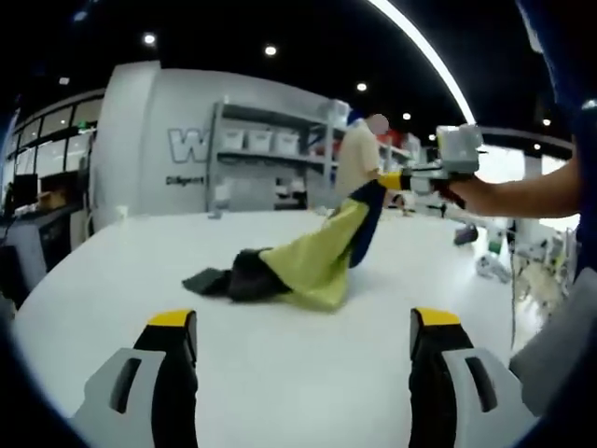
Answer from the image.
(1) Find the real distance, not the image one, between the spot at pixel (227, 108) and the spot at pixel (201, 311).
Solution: 94.6 inches
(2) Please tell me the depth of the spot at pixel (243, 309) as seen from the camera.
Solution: 10.4 inches
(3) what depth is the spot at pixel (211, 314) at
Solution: 9.4 inches
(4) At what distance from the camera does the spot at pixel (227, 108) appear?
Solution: 77.1 inches
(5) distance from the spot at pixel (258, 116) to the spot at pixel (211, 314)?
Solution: 104.4 inches
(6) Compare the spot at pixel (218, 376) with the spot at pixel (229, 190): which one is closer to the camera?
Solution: The spot at pixel (218, 376)
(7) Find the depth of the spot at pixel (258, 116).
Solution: 91.7 inches
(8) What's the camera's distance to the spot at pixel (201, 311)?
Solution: 9.5 inches
